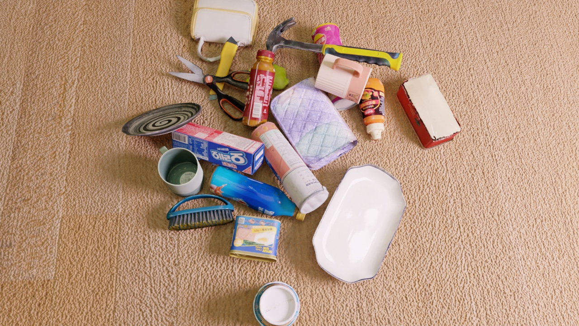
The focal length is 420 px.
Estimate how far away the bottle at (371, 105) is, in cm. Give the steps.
Edge pixels: (372, 77), (372, 139)
True size across the line of sight ≈ 14.7 cm
Size in the image = 139 - 77 = 62 px
Depth = focal length × true size / size in the image = 420 × 14.7 / 62 = 99.6 cm
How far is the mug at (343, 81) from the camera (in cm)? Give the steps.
Edge pixels: (318, 69), (365, 87)
True size across the line of sight ≈ 10.9 cm
Size in the image = √((365 - 318)² + (87 - 69)²) = 50 px
Depth = focal length × true size / size in the image = 420 × 10.9 / 50 = 91.6 cm
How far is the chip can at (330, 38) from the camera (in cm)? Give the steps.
Edge pixels: (323, 23), (341, 110)
True size across the line of sight ≈ 21.9 cm
Size in the image = √((341 - 323)² + (110 - 23)²) = 89 px
Depth = focal length × true size / size in the image = 420 × 21.9 / 89 = 103.3 cm
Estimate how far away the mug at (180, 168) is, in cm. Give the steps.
Edge pixels: (180, 147), (180, 196)
True size across the line of sight ≈ 10.4 cm
Size in the image = 196 - 147 = 49 px
Depth = focal length × true size / size in the image = 420 × 10.4 / 49 = 89.1 cm
